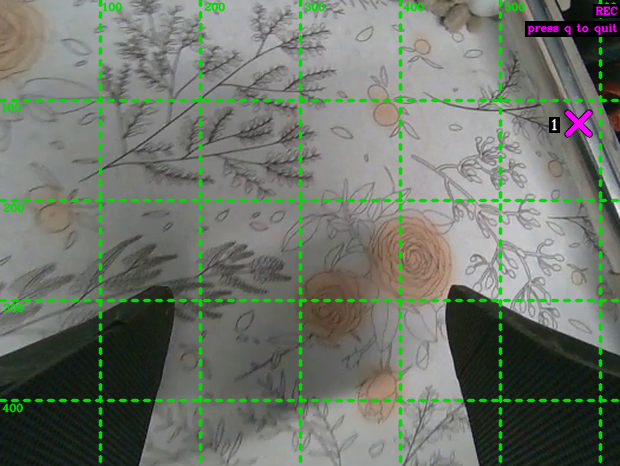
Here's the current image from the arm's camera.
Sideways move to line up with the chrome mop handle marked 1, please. Right 11.4 centimeters
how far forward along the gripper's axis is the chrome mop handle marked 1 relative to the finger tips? 7.9 centimeters
